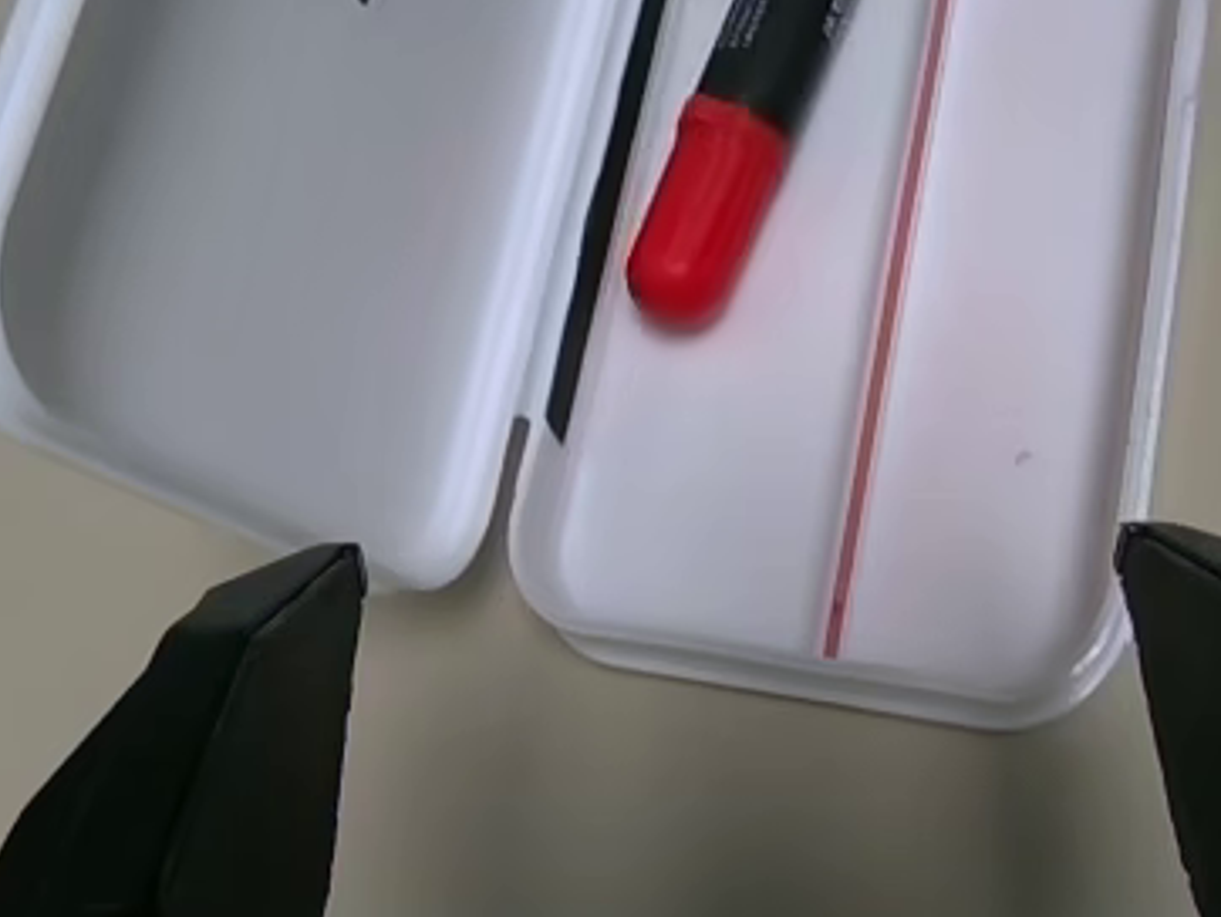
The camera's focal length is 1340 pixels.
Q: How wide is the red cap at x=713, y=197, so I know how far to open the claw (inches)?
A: 0.6in
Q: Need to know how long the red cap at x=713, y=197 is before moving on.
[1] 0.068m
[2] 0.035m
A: [2] 0.035m
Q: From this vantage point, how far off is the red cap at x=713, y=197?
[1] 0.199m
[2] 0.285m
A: [1] 0.199m
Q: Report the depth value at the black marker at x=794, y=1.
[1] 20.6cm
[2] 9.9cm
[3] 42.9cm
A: [1] 20.6cm
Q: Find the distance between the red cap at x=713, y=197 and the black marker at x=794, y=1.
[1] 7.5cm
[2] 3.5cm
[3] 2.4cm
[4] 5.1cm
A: [2] 3.5cm
